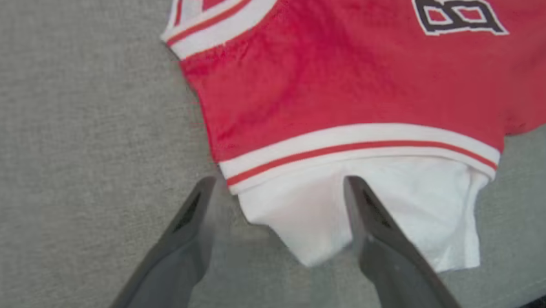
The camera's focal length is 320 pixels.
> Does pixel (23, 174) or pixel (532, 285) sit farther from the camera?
pixel (532, 285)
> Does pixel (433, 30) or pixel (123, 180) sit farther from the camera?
pixel (433, 30)
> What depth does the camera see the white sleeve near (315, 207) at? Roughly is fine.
6in
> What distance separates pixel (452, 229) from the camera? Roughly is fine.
6in
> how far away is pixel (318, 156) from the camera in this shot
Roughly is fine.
6in
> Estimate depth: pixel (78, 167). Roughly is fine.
6in
